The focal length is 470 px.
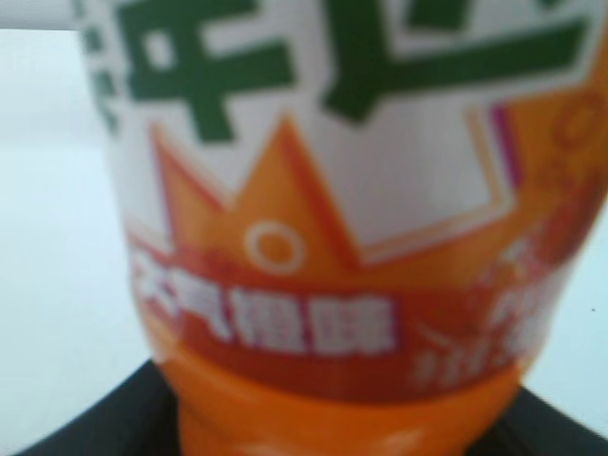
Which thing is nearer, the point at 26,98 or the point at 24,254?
the point at 24,254

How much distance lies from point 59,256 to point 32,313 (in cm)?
3.3

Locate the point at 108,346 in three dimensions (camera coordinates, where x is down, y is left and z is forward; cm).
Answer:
(4.8, 7.0, 16.8)

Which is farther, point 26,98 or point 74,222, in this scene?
point 26,98

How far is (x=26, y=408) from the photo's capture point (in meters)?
0.15

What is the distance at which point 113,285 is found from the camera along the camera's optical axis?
0.19 metres

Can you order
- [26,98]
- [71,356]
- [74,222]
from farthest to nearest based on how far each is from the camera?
[26,98]
[74,222]
[71,356]

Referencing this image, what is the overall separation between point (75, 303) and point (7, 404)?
0.04m

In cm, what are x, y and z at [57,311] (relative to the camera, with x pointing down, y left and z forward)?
(3.7, 9.3, 17.9)

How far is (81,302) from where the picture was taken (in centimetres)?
18.3

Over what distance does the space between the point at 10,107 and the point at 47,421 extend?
0.817 feet

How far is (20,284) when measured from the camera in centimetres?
18.9

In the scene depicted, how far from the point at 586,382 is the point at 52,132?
0.30 meters

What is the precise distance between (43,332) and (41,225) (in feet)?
0.22

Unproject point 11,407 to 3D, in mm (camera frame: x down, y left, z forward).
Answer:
(61, 91, 147)

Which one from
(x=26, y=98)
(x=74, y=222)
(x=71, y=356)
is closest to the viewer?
(x=71, y=356)

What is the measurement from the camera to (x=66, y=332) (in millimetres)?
171

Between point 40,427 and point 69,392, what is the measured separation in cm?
1.3

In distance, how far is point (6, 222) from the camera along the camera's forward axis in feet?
0.72

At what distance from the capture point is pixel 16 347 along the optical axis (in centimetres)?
16.4

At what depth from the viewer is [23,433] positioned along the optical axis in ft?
0.46

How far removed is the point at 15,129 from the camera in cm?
29.3
